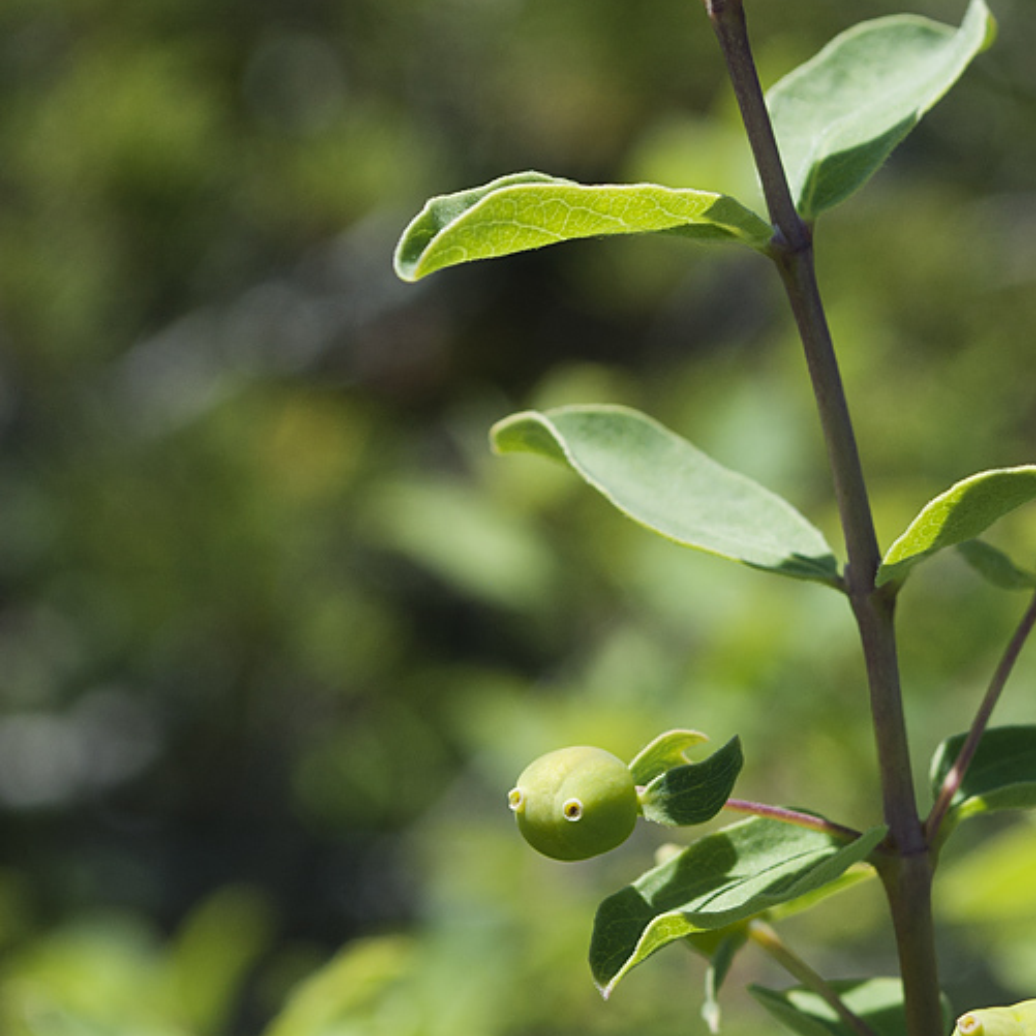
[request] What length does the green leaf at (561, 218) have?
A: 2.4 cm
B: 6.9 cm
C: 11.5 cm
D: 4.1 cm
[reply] A
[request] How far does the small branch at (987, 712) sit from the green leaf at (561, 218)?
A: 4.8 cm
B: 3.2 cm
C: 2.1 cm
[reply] A
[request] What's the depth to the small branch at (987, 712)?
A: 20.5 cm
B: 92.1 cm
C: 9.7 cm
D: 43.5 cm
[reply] A
